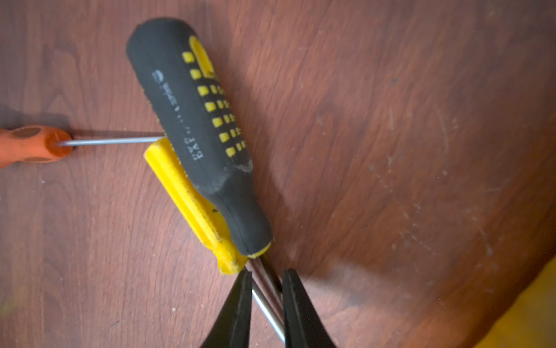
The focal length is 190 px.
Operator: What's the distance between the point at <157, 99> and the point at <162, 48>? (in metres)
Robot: 0.016 m.
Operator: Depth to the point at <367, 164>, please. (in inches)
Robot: 3.4 in.
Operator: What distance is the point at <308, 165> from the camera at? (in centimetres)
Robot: 9.1 cm.
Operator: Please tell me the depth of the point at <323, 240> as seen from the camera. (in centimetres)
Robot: 9.7 cm.
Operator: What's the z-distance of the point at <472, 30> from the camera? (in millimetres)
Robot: 71 mm.
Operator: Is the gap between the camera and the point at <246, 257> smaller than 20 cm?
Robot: Yep.
